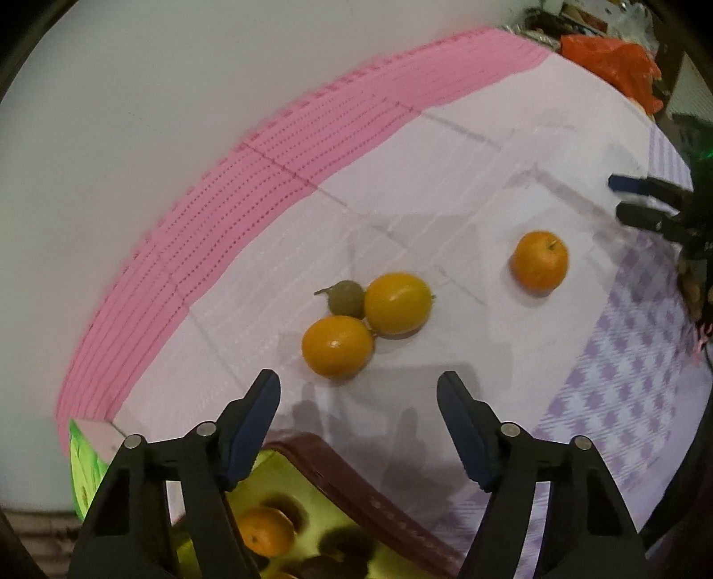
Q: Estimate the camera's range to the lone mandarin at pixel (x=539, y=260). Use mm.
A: 152
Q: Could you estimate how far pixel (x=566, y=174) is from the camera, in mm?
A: 219
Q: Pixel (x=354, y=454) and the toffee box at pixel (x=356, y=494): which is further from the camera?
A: pixel (x=354, y=454)
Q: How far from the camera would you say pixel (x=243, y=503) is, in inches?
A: 6.4
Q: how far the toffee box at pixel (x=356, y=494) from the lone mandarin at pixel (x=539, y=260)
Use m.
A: 0.184
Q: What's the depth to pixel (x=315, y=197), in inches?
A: 10.0
